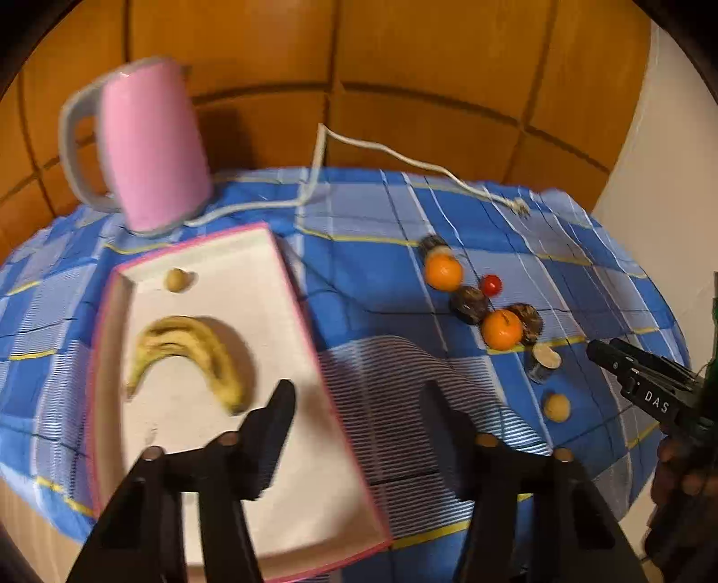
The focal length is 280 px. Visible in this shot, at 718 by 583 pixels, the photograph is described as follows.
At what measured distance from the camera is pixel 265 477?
69mm

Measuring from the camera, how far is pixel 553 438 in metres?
0.18

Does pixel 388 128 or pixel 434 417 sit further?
pixel 388 128

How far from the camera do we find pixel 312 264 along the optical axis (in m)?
0.28

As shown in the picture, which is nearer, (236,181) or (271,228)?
(271,228)

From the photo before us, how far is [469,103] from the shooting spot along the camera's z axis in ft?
1.21

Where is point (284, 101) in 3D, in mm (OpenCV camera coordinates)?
(-120, -351, 349)

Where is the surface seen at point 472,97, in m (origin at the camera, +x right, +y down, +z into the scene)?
(0.211, -0.392, 0.356)

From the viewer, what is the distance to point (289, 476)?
0.15m

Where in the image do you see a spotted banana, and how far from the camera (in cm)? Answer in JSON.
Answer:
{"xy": [193, 354], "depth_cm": 17.5}

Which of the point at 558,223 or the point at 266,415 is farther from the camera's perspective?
the point at 558,223

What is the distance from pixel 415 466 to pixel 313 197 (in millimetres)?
354

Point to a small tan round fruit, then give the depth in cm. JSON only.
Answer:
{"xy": [177, 280], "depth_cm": 23.0}

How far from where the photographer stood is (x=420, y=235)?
342mm

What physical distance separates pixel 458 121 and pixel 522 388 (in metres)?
0.47

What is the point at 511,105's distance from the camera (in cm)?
35.9

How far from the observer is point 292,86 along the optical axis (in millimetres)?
330

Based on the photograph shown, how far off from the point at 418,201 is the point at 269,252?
0.820ft

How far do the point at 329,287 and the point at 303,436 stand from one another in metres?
0.13
